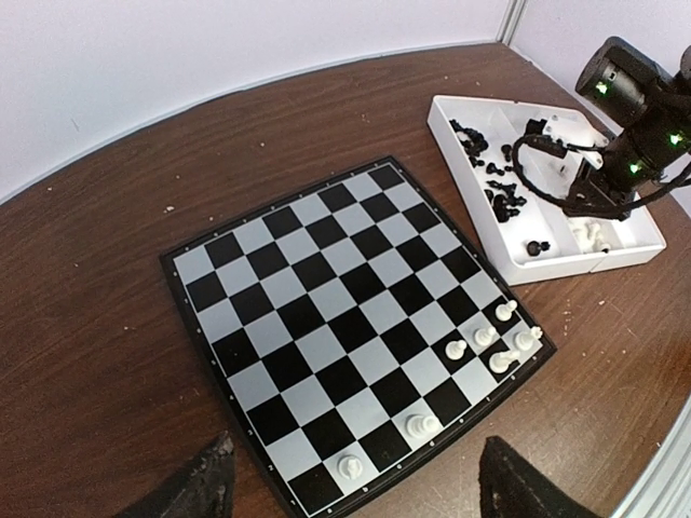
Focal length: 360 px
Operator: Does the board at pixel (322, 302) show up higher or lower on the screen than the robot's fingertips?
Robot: higher
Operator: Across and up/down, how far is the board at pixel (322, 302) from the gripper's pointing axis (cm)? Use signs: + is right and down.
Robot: (-3.2, +6.8)
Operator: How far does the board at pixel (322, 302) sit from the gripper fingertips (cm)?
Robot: 22.3
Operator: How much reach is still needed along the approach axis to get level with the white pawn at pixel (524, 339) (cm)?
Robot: 18.9
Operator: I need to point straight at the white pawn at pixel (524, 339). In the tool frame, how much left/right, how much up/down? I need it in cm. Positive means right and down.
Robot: (+15.0, +9.6)
